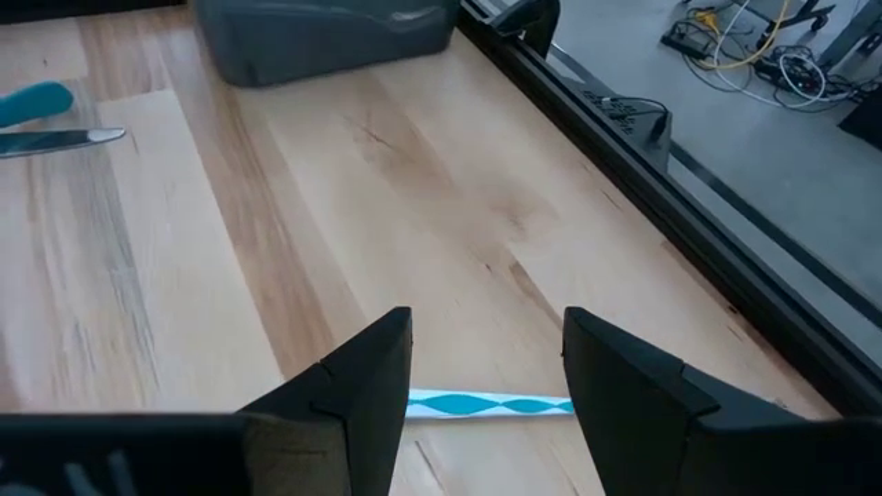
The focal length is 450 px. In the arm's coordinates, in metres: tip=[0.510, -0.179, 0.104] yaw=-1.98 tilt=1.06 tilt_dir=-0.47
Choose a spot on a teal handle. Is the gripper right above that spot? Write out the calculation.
Teal handle: pixel (491, 405)
Spot straight below the gripper: (449, 445)
Gap right in the image ≈ 0.017 m
Gap up in the image ≈ 0.014 m
Image right, in the arm's axes = (cos(yaw), sin(yaw)) = (cos(-1.98), sin(-1.98)) = (-0.398, -0.917)
Image up, in the arm's axes = (-sin(yaw), cos(yaw)) = (0.917, -0.398)
Move = gap right * image right + gap up * image up = 0.017 * (-0.398, -0.917) + 0.014 * (0.917, -0.398) = (0.006, -0.021) m
Target = tip + move = (0.510, -0.179) + (0.006, -0.021) = (0.516, -0.200) m
Length of the move = sqrt(0.006^2 + (-0.021)^2) = 0.022 m
Lined up (within 0.02 m)? 0.022 >= 0.02, so no
